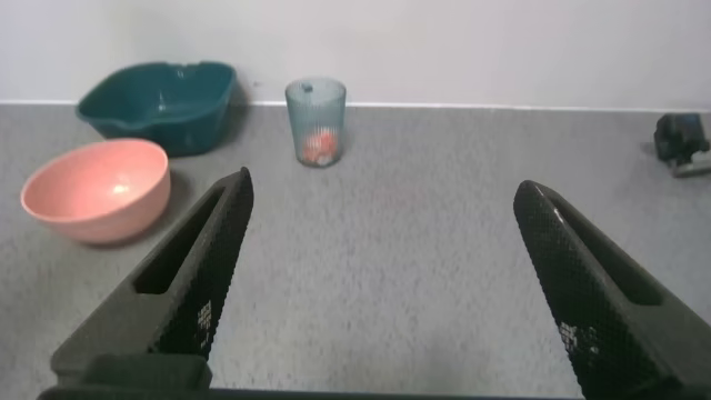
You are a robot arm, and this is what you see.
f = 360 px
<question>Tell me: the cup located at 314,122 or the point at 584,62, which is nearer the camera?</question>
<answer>The cup located at 314,122</answer>
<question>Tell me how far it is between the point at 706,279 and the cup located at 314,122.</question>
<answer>19.5 in</answer>
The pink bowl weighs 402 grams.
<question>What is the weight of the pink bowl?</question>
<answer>The pink bowl weighs 402 grams.</answer>
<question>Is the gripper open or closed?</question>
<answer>The gripper is open, with its two fingers spread wide apart.</answer>
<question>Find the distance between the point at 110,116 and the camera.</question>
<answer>22.3 in</answer>
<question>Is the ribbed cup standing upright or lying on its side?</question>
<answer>Standing upright</answer>
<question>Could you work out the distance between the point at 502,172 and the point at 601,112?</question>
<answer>12.8 in</answer>
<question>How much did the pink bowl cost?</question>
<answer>Can't tell from the photo</answer>
